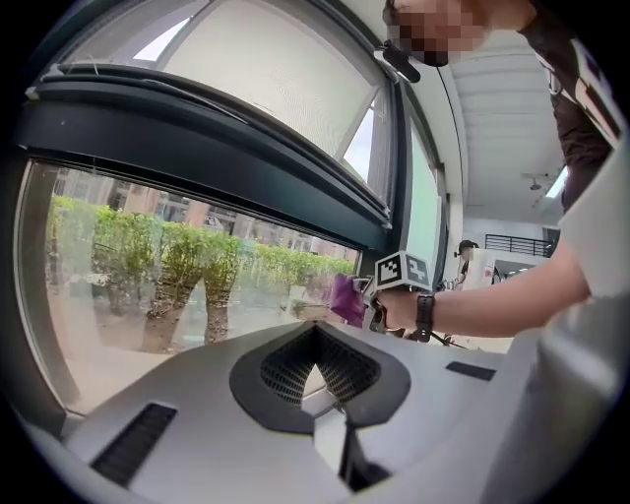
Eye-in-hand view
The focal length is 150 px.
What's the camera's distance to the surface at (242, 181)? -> 16.6 centimetres.
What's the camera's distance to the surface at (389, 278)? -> 23.4 centimetres.
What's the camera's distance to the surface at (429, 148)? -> 133.2 centimetres.
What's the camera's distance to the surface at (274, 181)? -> 19.2 centimetres.
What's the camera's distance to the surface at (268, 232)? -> 29.2 centimetres.
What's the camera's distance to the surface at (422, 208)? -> 99.8 centimetres.
